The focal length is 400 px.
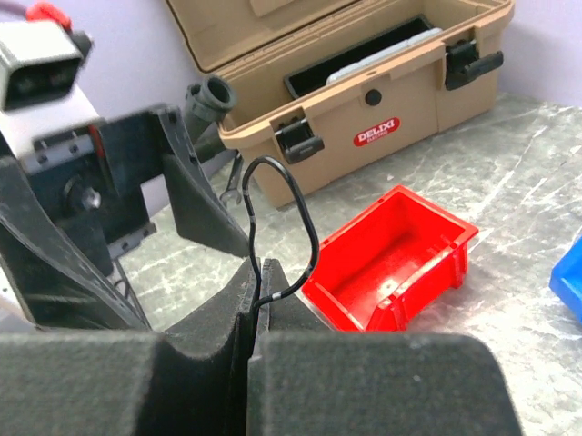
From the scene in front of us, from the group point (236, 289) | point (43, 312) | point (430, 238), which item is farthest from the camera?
point (430, 238)

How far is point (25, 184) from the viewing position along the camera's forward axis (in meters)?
0.197

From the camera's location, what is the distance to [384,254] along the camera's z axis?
1.767ft

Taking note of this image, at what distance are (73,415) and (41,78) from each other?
23.3 centimetres

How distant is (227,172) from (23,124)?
0.588m

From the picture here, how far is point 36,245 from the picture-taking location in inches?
7.62

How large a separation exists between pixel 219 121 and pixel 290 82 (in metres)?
0.205

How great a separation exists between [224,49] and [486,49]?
43.5cm

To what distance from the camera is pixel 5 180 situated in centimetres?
19.0

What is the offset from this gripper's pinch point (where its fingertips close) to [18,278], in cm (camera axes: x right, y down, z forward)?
(-13.6, 1.5, 5.7)

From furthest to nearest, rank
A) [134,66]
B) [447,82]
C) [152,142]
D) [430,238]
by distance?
[134,66] → [447,82] → [430,238] → [152,142]

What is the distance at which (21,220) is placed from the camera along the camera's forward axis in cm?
19.2

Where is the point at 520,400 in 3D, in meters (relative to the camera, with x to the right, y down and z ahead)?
(0.216, 0.172, 0.376)

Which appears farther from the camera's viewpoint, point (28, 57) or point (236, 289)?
point (28, 57)

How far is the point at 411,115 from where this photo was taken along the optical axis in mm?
618

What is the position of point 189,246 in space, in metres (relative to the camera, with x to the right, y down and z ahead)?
(-0.178, 0.050, 0.684)

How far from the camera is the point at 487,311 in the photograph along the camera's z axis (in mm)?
444

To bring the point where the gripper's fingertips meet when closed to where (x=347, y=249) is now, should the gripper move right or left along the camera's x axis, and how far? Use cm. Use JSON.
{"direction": "right", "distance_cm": 8.2}

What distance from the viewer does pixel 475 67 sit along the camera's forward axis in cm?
50.9

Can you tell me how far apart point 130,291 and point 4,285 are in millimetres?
218

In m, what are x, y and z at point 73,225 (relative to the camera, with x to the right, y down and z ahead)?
(-0.135, 0.005, 0.239)

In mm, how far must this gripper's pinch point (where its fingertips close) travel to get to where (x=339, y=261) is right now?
364

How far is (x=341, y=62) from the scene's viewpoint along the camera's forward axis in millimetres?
718

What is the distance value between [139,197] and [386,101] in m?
0.418

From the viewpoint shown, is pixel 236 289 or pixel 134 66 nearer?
pixel 236 289

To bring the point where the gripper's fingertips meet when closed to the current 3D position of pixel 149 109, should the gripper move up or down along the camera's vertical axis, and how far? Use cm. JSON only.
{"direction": "up", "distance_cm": 9.3}

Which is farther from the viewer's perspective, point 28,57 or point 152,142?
point 152,142
